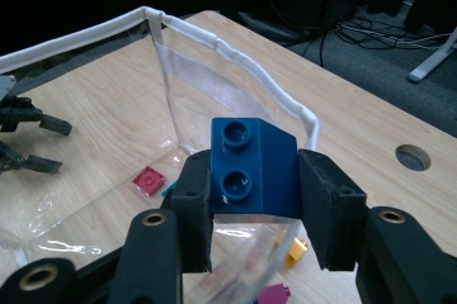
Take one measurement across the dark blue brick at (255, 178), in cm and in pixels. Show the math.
Real size ≈ 3.2 cm
Edges: (255, 212), (256, 117)
Size in pixels = √((256 − 255)² + (212 − 117)²) = 95 px
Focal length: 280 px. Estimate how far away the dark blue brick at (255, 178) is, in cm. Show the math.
Depth = focal length × real size ÷ size in pixels = 280 × 3.2 ÷ 95 = 9.4 cm
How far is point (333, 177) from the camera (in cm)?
8.2
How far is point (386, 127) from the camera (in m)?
0.442
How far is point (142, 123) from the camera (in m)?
0.444
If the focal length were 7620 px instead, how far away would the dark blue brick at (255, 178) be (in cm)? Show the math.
Depth = focal length × real size ÷ size in pixels = 7620 × 3.2 ÷ 95 = 256.7 cm
